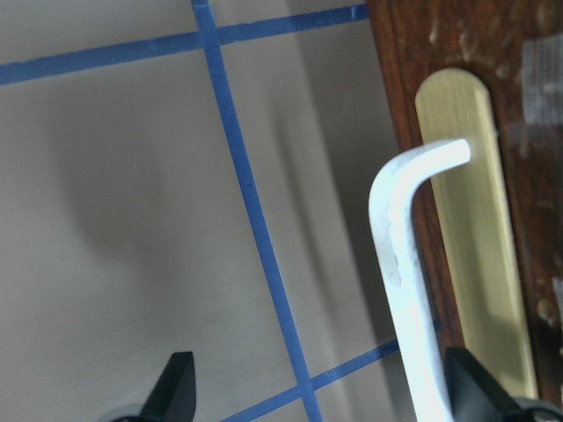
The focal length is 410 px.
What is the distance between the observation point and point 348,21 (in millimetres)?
273

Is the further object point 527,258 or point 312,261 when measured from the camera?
point 312,261

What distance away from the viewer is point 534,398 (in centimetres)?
14.8

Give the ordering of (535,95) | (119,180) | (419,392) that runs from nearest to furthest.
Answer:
(535,95) < (419,392) < (119,180)

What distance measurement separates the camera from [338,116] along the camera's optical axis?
0.277 m

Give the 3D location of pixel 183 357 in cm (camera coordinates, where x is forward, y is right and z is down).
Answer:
(13.9, -3.4, 4.9)

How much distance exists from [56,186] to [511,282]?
0.224 m

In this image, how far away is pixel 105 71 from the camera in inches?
8.91

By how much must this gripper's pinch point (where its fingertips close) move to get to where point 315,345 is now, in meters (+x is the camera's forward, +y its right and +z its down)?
(0.129, 0.010, 0.036)

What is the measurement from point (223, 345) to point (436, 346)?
6.28 inches

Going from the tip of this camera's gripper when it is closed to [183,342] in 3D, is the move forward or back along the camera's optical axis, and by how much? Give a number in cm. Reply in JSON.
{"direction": "forward", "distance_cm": 9.7}

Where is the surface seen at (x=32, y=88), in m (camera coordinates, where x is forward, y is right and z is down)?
(0.216, -0.133, -0.066)

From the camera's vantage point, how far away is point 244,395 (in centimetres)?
27.4

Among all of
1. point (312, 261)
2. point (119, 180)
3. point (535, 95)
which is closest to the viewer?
point (535, 95)

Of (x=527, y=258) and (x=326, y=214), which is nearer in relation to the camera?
(x=527, y=258)

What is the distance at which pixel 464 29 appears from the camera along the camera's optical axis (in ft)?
0.441

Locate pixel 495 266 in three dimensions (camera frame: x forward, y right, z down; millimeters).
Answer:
(147, 76, 20)

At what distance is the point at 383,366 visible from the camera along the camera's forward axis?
1.019 ft

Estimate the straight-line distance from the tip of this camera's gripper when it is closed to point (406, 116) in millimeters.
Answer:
107

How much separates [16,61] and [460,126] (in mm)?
219

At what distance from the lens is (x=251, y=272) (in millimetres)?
267

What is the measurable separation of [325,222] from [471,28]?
167mm

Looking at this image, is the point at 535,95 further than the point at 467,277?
No

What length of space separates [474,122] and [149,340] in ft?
0.703

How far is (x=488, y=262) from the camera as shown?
149 mm

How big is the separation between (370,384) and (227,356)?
116mm

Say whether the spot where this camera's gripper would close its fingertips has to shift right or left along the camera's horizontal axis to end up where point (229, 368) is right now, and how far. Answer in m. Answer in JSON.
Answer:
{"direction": "left", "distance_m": 0.049}
